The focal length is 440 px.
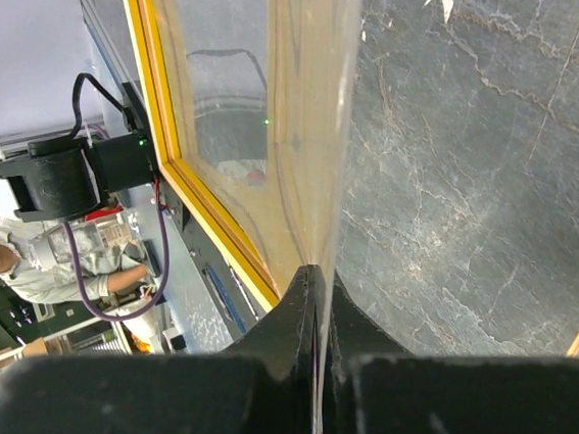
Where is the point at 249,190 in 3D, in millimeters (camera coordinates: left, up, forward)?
(29, 20, 332)

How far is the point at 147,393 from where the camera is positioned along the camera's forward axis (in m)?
0.033

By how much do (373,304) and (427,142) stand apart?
0.101 meters

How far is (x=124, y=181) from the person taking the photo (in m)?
0.523

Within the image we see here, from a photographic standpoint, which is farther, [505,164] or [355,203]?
[355,203]

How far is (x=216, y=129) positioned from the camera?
0.351 m

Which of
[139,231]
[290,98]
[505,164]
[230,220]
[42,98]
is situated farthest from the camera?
[139,231]

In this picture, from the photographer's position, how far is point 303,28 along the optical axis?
0.208 metres

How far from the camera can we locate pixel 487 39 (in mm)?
125

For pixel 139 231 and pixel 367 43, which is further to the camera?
pixel 139 231

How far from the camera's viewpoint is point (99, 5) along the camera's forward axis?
58.0cm

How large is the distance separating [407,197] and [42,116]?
811mm

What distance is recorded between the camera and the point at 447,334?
0.598 feet

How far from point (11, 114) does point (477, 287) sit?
2.764 ft

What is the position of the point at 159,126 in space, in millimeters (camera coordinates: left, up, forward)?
(129, 91, 454)

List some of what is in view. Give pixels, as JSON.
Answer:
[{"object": "clear sheet", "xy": [308, 132]}]

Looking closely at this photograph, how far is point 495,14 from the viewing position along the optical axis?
120 mm

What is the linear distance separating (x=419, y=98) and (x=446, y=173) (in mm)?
28
